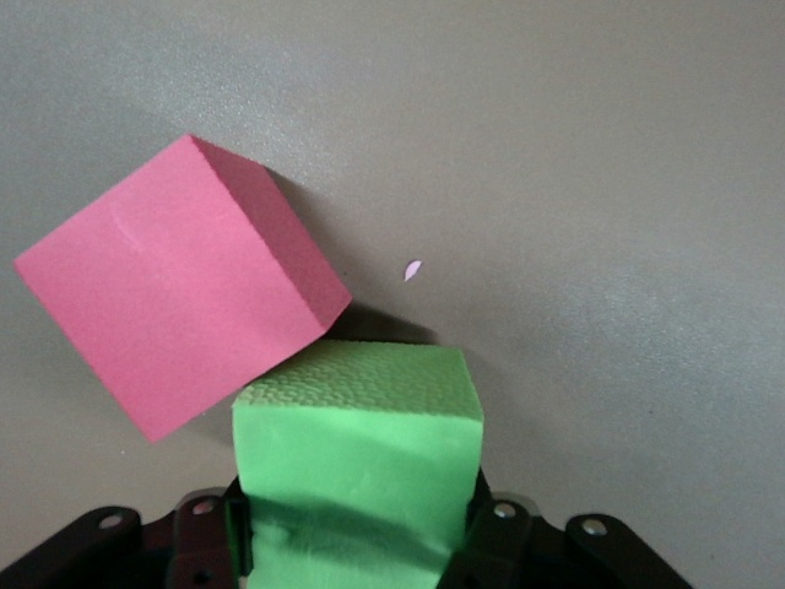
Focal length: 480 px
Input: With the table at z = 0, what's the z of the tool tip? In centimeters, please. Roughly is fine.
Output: ~3 cm
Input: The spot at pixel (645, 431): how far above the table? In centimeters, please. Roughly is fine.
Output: ~0 cm
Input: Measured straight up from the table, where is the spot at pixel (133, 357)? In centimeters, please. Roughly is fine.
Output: ~6 cm
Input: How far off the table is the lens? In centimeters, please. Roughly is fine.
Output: ~18 cm
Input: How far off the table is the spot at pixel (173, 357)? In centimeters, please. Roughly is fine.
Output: ~6 cm
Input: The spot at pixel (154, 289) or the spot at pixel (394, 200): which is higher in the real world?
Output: the spot at pixel (154, 289)
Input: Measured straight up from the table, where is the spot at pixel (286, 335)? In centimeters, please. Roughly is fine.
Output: ~6 cm
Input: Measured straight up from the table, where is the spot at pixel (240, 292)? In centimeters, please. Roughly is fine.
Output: ~6 cm
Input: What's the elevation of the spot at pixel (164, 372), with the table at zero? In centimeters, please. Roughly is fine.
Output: ~6 cm
